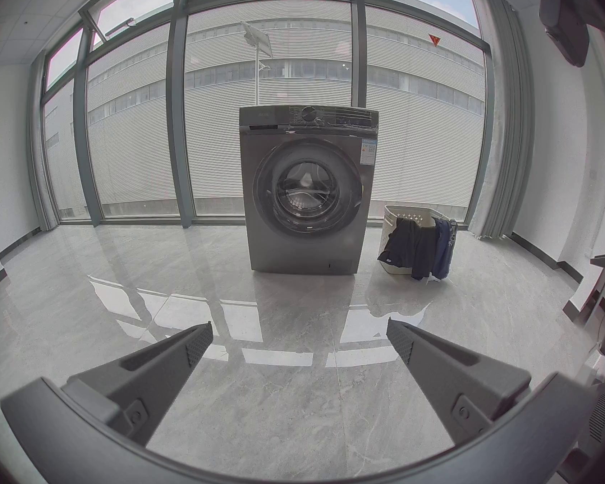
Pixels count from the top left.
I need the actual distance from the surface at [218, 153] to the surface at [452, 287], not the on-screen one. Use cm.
195.7 cm.

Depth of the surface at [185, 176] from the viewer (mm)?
1425 mm.

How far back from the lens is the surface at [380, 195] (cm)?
161.9 cm.

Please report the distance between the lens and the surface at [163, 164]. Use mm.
1391 mm.

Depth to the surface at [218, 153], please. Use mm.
1400 mm.

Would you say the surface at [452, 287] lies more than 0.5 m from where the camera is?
Yes.

